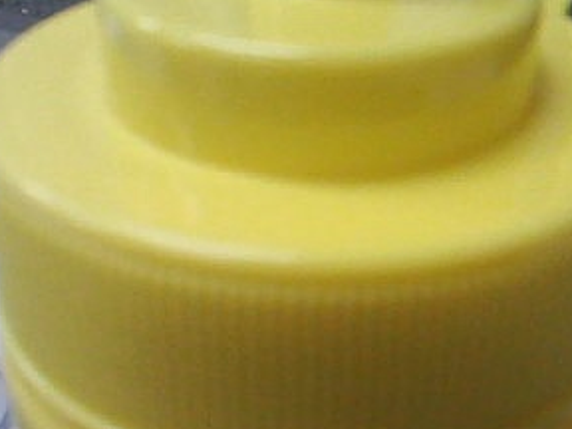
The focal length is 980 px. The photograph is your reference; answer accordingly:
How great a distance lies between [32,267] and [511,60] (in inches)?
1.58

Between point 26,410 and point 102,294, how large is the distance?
0.021 m

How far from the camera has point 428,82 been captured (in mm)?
70

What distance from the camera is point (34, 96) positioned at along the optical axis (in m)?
0.084

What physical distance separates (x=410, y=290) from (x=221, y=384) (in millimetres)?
15

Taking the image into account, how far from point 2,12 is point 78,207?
1.203ft

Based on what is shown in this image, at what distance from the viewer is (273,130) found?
70 mm

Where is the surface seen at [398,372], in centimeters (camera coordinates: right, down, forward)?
(0.8, 1.1, 6.8)

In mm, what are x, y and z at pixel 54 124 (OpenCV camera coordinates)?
(-18, -7, 79)

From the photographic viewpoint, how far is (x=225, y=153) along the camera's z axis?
0.235 feet

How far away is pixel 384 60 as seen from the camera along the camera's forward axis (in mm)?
68

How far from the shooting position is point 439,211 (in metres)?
0.069

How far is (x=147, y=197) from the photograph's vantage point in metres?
0.070

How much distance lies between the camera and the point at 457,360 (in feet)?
0.232

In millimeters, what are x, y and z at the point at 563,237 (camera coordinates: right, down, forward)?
(22, 2, 76)

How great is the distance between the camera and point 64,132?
78mm
